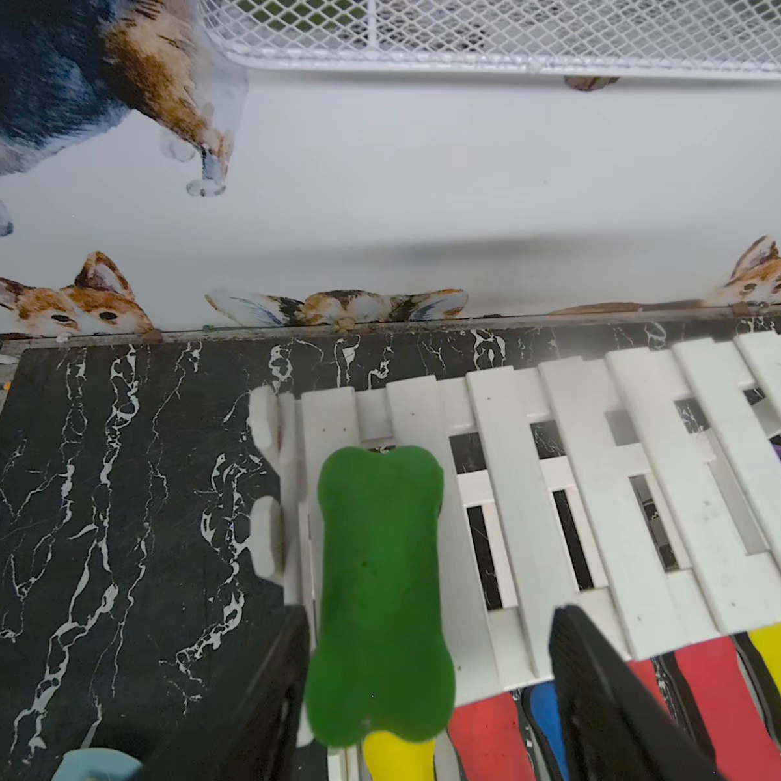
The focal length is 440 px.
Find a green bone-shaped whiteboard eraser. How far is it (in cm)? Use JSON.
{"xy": [383, 668], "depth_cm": 10.8}
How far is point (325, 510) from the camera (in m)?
0.129
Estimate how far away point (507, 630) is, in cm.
13.6
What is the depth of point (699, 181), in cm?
40.9
